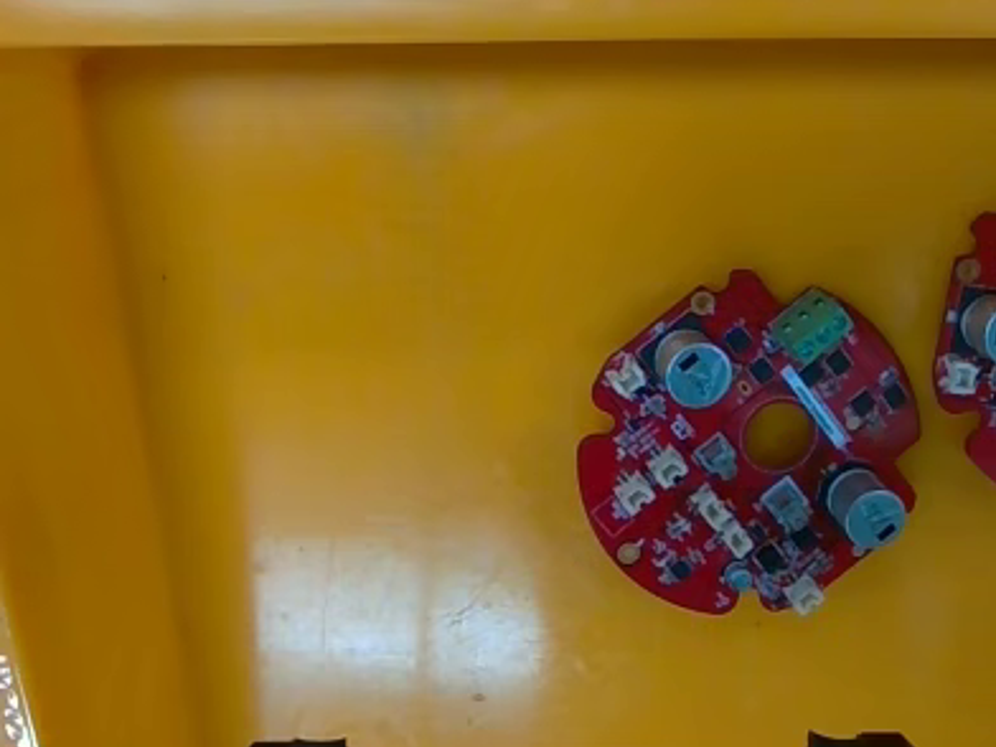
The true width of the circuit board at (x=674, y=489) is 9.1 cm.
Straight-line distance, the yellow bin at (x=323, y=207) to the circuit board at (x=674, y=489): 11.4 cm.
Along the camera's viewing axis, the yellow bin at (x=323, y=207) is 24.7 cm out.
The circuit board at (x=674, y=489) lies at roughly 25.8 cm from the camera.
